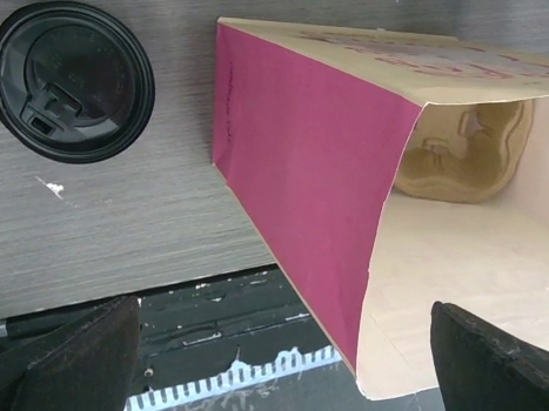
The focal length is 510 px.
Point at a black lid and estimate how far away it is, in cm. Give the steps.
Position in the image: (69, 76)
Edges: (69, 2), (69, 162)
Size in the image = 162 - 2 = 160 px
True size ≈ 9.2 cm
Distance = focal length · true size / size in the image = 510 · 9.2 / 160 = 29.3 cm
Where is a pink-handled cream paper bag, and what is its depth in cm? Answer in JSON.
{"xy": [547, 191], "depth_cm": 35.5}
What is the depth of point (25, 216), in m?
0.376
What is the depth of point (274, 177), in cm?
24.6
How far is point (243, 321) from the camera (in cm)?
48.4
